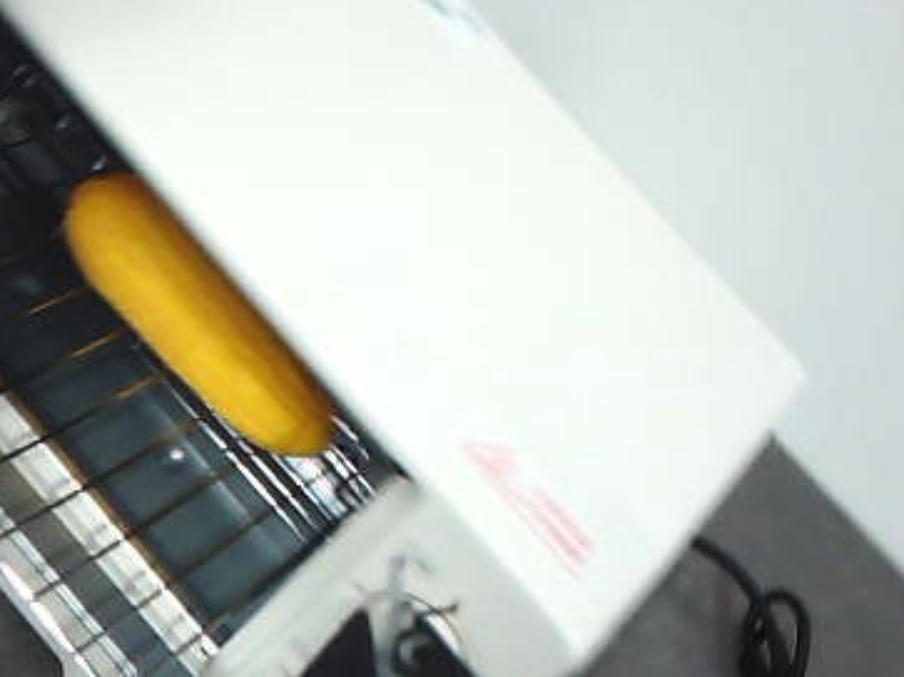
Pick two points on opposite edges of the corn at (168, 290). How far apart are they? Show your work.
Real span ≈ 13.3 cm
Endpoints: (77, 186), (312, 456)
Span in the image = √((312 - 77)² + (456 - 186)²) = 358 px
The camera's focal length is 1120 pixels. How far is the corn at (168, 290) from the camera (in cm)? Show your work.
Distance = focal length × real span / span in the image = 1120 × 13.3 / 358 = 41.6 cm
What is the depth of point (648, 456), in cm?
35.6
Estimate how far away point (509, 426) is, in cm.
32.8
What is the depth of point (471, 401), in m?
0.325
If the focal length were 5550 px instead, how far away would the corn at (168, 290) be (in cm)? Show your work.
Distance = focal length × real span / span in the image = 5550 × 13.3 / 358 = 206.2 cm
